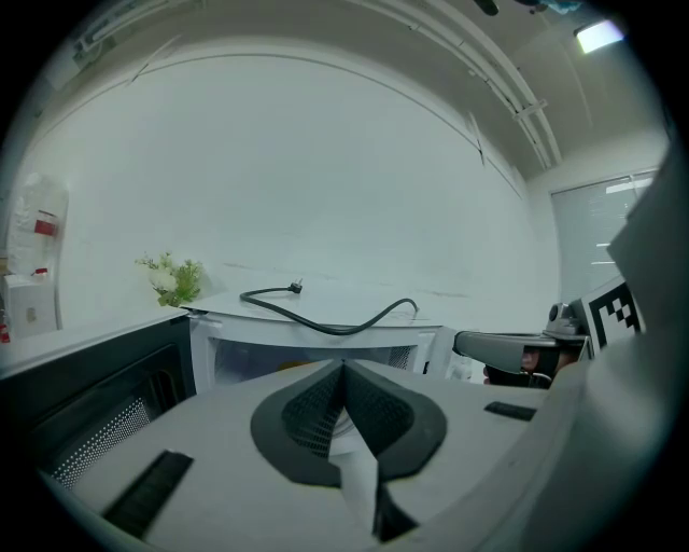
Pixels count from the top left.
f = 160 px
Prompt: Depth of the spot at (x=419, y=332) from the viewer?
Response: It's about 9.1 inches away.

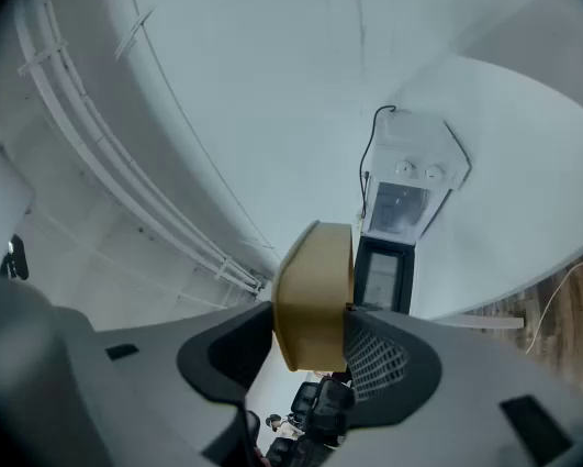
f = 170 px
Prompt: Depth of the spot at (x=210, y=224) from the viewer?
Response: It's about 107.8 inches away.

